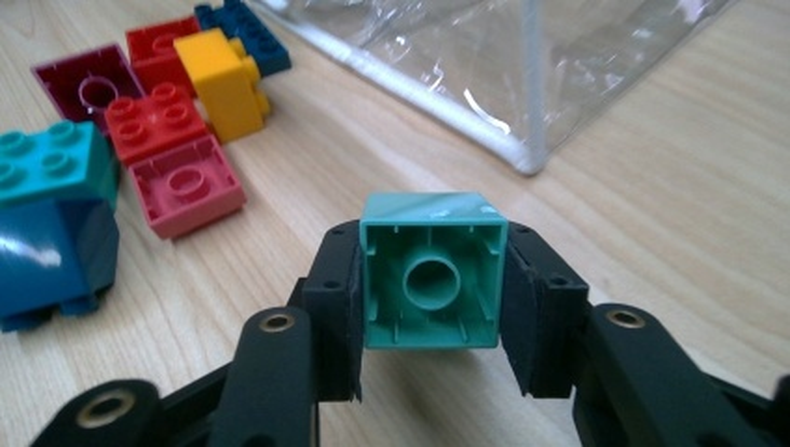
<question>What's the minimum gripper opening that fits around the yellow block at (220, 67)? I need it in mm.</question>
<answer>approximately 24 millimetres</answer>
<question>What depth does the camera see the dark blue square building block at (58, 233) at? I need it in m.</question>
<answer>approximately 0.12 metres</answer>
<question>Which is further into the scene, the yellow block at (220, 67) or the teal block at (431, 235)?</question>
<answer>the yellow block</answer>
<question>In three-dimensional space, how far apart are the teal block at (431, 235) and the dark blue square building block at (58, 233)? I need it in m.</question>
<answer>approximately 0.11 metres</answer>
